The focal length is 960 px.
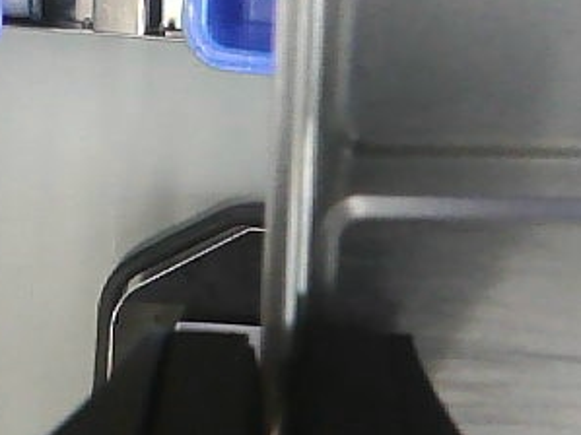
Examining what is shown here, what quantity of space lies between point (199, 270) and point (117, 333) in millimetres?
87

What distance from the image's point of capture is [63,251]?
3.316 ft

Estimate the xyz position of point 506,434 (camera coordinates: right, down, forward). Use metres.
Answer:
(0.029, 0.030, 0.134)

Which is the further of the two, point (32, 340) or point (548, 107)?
point (32, 340)

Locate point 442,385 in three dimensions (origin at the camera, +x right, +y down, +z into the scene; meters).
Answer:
(0.020, 0.022, 0.129)

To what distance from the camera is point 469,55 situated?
116 mm

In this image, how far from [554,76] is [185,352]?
5.5 centimetres

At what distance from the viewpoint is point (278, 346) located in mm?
115

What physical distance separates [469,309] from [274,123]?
0.115 ft

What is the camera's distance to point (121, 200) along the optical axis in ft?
3.29

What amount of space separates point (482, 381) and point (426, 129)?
3.6 cm

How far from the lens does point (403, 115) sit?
0.12m

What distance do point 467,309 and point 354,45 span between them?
37 mm

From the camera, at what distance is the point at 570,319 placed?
0.13 meters

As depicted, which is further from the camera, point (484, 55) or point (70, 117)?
point (70, 117)

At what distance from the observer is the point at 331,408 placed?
0.10m

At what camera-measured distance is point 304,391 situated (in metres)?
0.10

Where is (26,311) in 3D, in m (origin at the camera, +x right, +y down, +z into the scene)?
(-0.283, 0.101, 1.025)

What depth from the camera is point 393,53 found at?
0.12 meters

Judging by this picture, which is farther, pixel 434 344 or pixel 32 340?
pixel 32 340

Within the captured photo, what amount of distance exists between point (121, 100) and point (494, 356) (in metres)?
0.86
